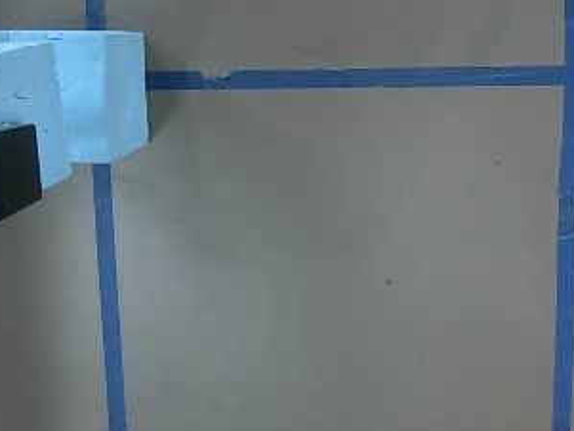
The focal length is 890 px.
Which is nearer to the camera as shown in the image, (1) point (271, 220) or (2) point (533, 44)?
(2) point (533, 44)

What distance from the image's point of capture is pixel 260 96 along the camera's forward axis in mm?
461

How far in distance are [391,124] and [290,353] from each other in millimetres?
138

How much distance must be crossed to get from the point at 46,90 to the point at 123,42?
3.23 inches

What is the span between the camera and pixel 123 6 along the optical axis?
0.46 metres

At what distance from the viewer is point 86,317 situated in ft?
1.65

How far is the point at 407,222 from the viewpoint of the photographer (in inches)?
18.32

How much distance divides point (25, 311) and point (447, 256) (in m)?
0.23

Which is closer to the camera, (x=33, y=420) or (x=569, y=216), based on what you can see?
(x=569, y=216)

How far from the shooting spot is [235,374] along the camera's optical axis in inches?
19.63

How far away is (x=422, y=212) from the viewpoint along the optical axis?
1.519 feet

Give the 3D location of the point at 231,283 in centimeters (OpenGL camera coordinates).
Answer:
(-3.0, -3.6, -48.6)

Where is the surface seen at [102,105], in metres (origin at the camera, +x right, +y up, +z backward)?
(-0.085, 0.051, -0.412)

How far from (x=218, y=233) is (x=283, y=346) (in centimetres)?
7.2

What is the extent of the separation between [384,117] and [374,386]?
0.486 ft

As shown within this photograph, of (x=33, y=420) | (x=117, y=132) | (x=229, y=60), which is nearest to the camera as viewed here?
(x=117, y=132)

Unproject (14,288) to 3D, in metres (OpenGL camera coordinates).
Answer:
(-0.151, -0.040, -0.505)

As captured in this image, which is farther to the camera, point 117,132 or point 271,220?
point 271,220

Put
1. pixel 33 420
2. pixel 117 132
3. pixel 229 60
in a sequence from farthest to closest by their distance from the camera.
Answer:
pixel 33 420 > pixel 229 60 > pixel 117 132

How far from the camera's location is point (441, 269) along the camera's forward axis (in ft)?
1.54

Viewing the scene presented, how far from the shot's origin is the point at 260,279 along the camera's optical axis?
48.4 centimetres

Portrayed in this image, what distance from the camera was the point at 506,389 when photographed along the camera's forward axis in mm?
479

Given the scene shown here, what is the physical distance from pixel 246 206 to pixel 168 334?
8.6 cm
